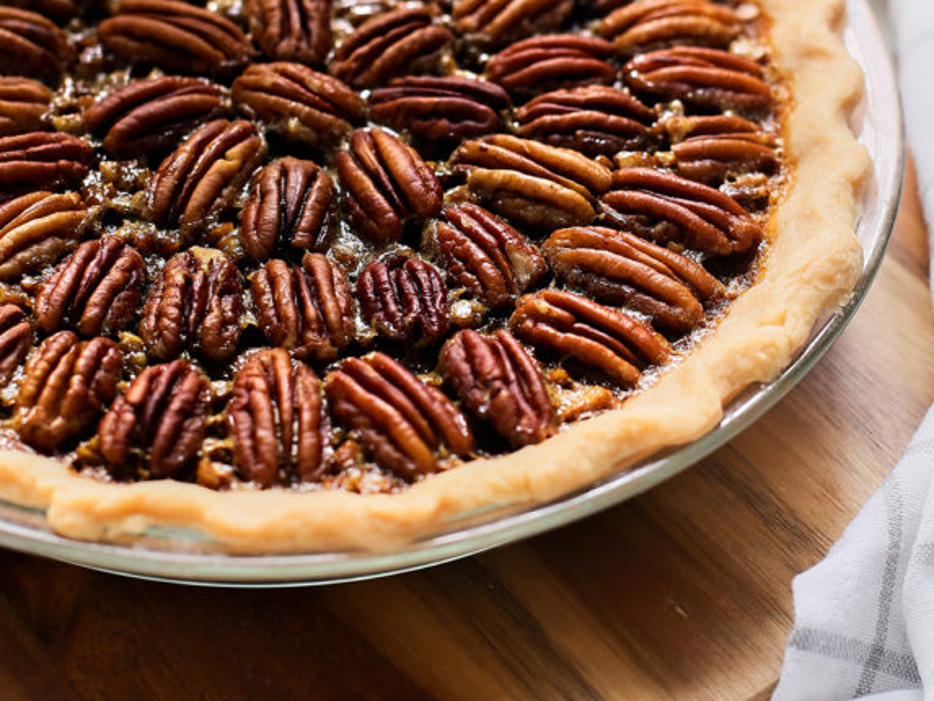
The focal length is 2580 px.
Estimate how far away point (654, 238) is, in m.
0.435
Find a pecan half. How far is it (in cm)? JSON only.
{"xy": [633, 274], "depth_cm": 42.5}
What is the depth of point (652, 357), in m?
0.418
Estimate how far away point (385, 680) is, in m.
0.398
